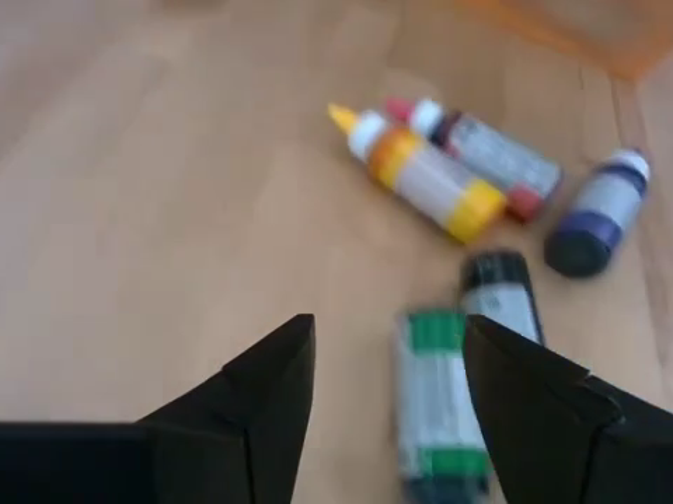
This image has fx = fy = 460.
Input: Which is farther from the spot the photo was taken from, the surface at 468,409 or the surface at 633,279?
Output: the surface at 633,279
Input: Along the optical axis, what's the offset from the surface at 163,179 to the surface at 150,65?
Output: around 5.1 centimeters
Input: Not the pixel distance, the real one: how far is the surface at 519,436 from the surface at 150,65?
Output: around 33.0 centimeters
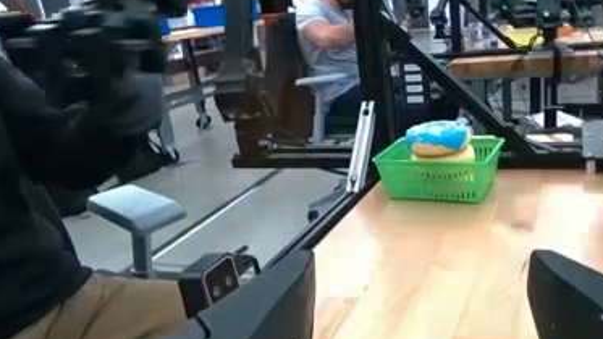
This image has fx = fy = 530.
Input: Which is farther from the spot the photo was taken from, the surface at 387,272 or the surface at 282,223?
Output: the surface at 282,223
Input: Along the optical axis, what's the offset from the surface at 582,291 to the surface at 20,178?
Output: around 74.2 centimeters
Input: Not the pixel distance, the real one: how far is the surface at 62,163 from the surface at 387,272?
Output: around 53.4 centimeters
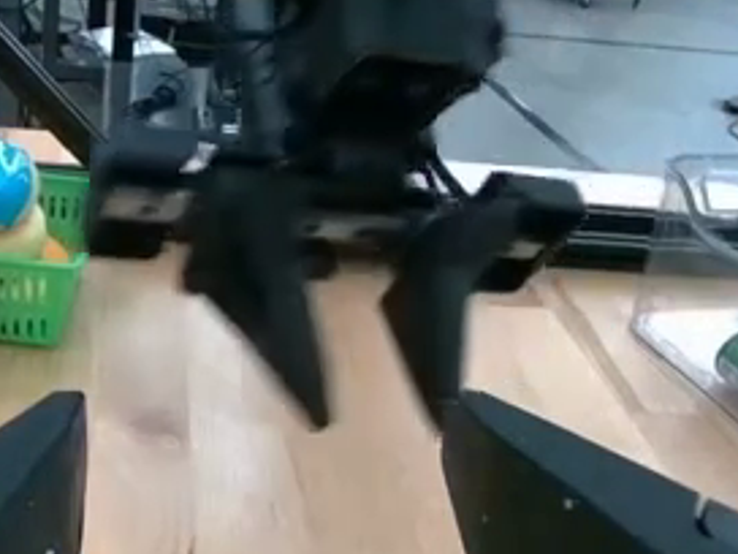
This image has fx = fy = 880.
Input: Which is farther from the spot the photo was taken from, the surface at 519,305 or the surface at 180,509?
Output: the surface at 519,305
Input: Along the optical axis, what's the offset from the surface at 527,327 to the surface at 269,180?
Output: around -25.8 centimeters
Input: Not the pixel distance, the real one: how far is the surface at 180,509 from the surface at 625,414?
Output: around 24.7 centimeters
